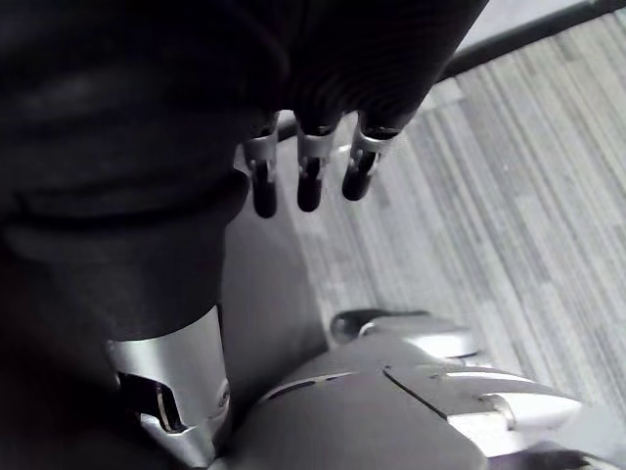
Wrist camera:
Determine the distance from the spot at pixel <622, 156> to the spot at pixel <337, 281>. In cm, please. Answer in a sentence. A straight line from the spot at pixel <622, 156> to the spot at pixel <337, 281> would be 55.7 cm long.
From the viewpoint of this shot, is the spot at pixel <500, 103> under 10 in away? no
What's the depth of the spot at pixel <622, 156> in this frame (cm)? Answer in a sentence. The spot at pixel <622, 156> sits 51.6 cm from the camera.
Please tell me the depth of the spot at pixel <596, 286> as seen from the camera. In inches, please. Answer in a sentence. The distance between the lens and the spot at pixel <596, 286> is 19.2 in.
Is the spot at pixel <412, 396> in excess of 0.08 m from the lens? yes
